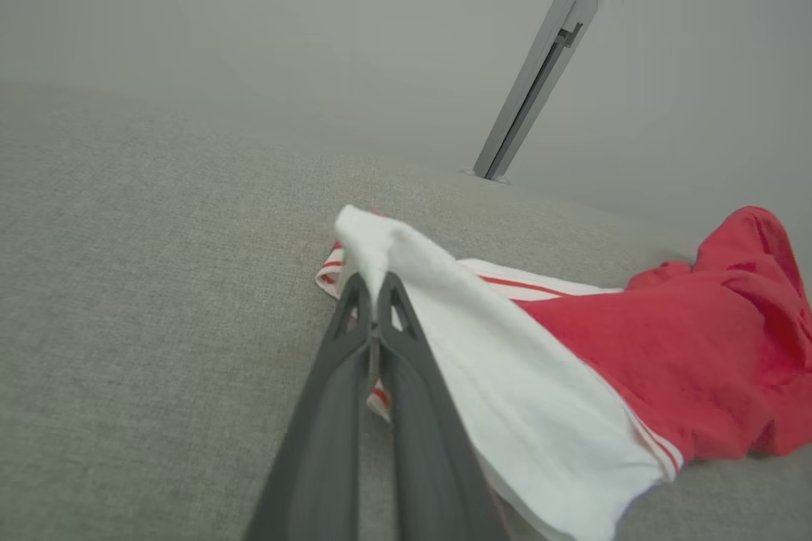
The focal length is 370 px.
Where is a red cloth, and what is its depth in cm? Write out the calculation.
Position in the image: (705, 344)
Edges: (665, 263), (744, 453)
Size in the image = sqrt((744 - 665)^2 + (453 - 263)^2) = 206 px
Physical size ≈ 10.7 cm
Depth = focal length * physical size / size in the image = 370 * 10.7 / 206 = 19.2 cm
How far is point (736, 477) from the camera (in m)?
0.18
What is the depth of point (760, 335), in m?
0.22
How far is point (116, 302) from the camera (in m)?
0.17
